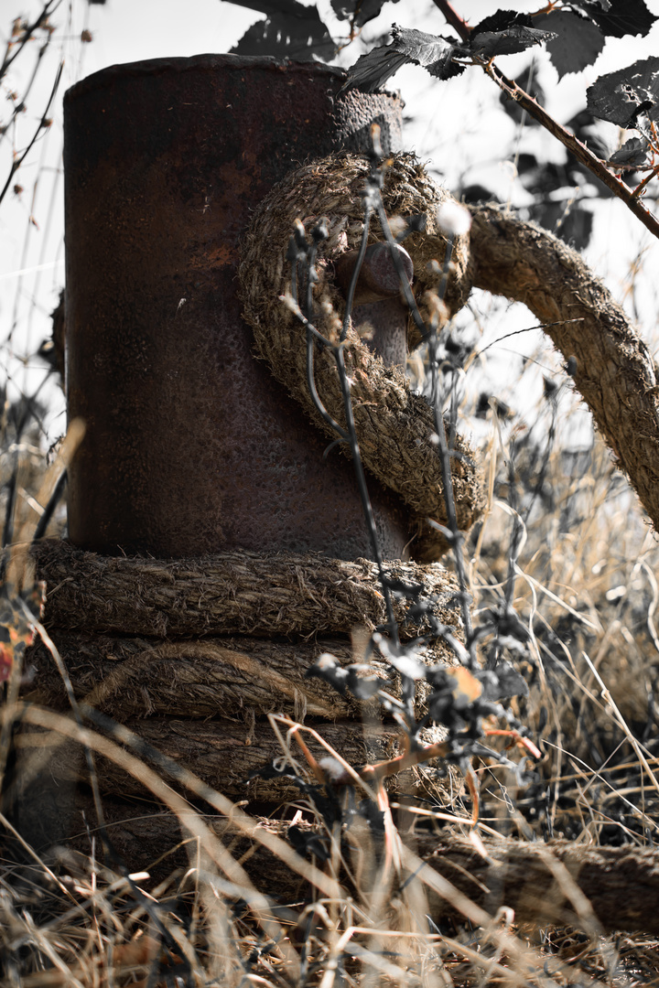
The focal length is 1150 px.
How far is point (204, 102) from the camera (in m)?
0.648
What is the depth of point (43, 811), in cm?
66.3
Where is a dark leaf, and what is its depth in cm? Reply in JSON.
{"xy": [402, 57], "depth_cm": 62.3}
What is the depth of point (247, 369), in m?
0.652
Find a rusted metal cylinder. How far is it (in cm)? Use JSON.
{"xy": [187, 320], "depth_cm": 65.2}
